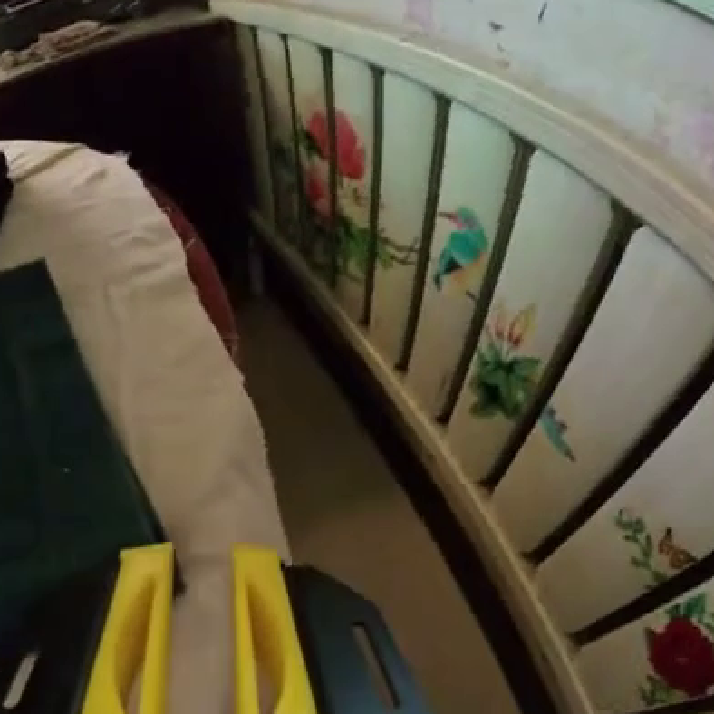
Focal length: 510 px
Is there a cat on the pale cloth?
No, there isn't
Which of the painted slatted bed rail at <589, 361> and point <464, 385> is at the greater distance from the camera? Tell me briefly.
Point <464, 385> is more distant.
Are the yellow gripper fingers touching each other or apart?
Apart
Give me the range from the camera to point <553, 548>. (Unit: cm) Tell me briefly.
It's 72 centimetres away.
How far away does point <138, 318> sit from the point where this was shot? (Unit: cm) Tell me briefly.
About 36 centimetres.
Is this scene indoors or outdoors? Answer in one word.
Indoors
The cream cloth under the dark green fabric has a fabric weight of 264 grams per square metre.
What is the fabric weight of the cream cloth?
264 grams per square metre
